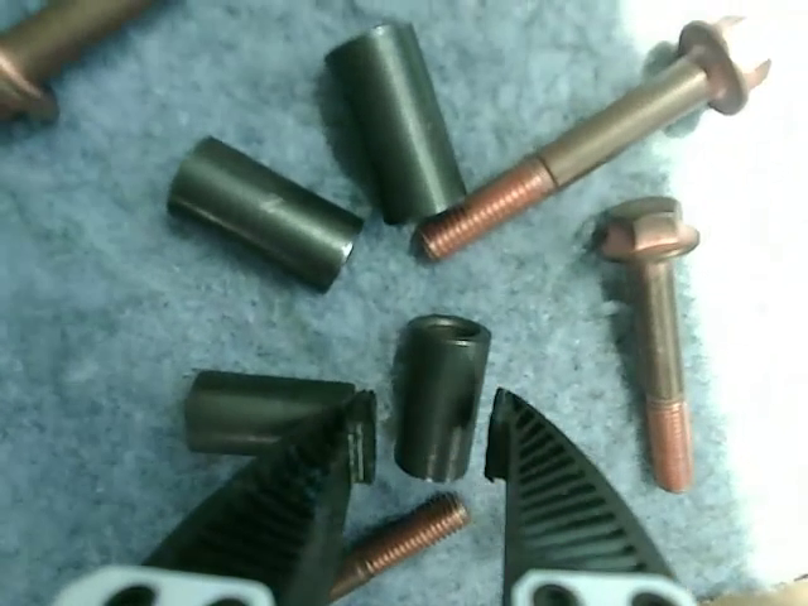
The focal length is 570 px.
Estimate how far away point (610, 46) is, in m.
0.117
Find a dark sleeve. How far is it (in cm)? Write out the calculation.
Position in the image: (438, 379)
Endpoints: (420, 479), (449, 316)
Apparent size = sqrt((449 - 420)^2 + (479 - 316)^2) = 166 px
Real size: about 3.7 cm
Depth = focal length * real size / apparent size = 570 * 3.7 / 166 = 12.7 cm
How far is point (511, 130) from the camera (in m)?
0.120
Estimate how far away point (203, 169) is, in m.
0.104
